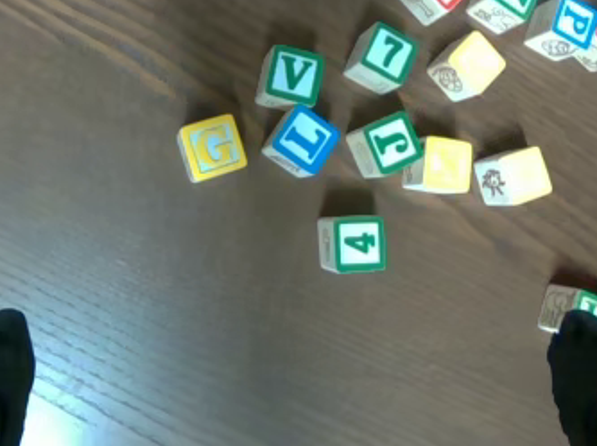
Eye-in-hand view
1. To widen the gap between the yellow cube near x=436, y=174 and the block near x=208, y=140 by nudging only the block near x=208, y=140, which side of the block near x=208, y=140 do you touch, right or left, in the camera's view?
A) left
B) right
B
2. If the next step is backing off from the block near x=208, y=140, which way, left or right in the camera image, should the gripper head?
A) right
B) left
A
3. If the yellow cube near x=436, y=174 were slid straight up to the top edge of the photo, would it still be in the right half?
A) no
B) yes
B
